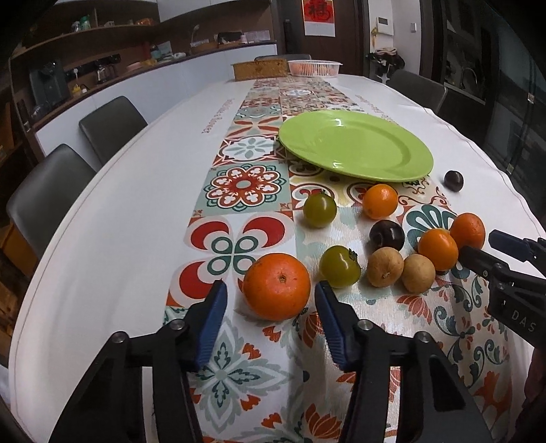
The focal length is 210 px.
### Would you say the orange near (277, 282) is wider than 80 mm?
No

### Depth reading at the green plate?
261 mm

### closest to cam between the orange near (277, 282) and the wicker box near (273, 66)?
The orange

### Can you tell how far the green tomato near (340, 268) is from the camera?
123 mm

